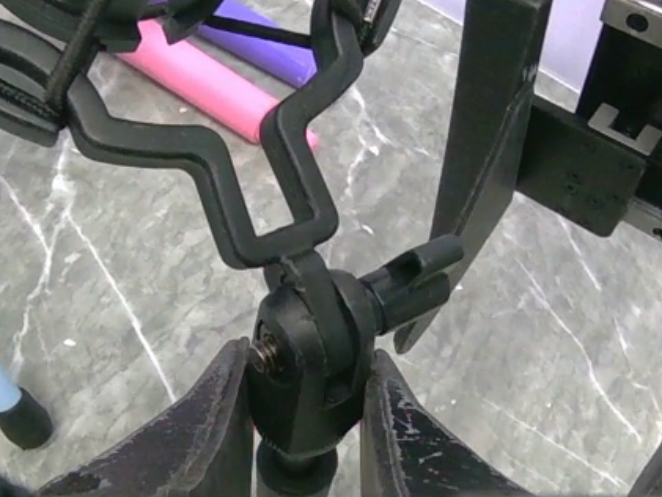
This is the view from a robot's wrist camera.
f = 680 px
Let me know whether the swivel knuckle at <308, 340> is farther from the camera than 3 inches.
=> Yes.
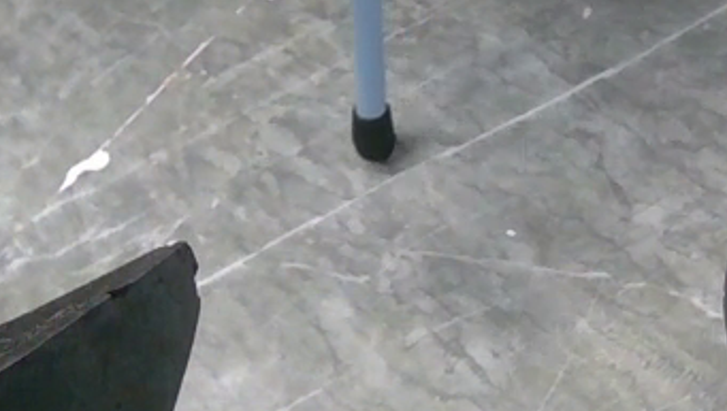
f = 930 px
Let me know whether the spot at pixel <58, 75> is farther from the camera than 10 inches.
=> Yes.
